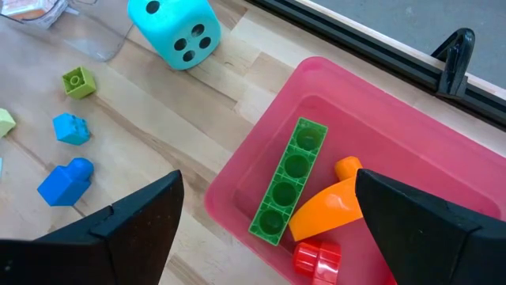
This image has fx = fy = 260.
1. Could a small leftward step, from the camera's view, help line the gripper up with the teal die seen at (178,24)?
yes
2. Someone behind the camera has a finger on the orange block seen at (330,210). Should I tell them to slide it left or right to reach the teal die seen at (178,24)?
left
